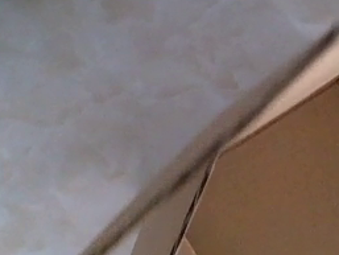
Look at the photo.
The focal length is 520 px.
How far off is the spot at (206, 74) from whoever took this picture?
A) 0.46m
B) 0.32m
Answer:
B) 0.32m
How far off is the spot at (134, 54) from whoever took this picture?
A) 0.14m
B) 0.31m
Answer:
B) 0.31m
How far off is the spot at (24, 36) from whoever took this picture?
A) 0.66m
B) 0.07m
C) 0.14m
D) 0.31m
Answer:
D) 0.31m
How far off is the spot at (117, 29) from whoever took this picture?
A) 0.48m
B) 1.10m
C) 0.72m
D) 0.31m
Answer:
D) 0.31m
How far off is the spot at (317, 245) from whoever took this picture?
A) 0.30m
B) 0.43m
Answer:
A) 0.30m
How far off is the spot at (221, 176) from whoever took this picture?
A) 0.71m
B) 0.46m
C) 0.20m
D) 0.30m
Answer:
D) 0.30m
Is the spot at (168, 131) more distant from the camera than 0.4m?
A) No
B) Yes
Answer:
A) No
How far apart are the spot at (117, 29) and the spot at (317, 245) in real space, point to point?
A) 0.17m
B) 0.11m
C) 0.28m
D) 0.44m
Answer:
A) 0.17m
